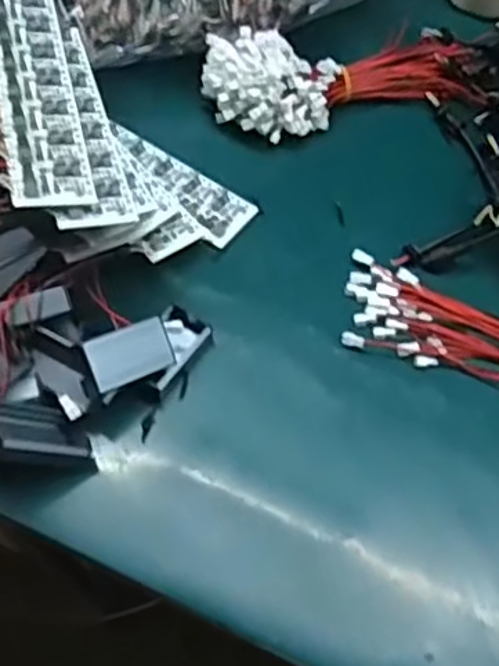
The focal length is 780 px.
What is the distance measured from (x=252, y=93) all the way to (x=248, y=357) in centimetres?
17.9

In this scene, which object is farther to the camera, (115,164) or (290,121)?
(290,121)

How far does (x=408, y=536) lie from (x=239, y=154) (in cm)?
28.0

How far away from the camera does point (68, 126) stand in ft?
1.419

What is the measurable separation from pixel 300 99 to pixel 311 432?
0.753 feet

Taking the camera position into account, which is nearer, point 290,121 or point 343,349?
point 343,349

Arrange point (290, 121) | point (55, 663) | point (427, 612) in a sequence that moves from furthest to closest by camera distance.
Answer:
point (55, 663), point (290, 121), point (427, 612)

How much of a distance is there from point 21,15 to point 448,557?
39.1 centimetres

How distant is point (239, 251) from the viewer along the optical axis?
0.500 m

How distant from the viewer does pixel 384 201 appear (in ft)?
1.718

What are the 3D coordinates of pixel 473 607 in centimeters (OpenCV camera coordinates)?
(11.4, 14.0, 38.9)

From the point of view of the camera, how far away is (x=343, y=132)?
0.550 m

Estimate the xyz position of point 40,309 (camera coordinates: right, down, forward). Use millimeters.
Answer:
(-111, -12, 430)

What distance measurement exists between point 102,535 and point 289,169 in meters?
0.271

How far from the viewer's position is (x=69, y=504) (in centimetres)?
41.6

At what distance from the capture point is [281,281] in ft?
1.609

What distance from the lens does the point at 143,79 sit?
1.819 feet

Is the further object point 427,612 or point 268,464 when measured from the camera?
point 268,464

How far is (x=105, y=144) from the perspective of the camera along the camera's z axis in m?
0.445

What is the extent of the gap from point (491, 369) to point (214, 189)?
211 millimetres

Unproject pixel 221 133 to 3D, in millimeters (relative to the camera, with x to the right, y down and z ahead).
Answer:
(-18, -137, 548)

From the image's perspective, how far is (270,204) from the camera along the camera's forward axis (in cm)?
52.0

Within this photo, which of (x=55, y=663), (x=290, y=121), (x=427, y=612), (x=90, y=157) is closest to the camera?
(x=427, y=612)
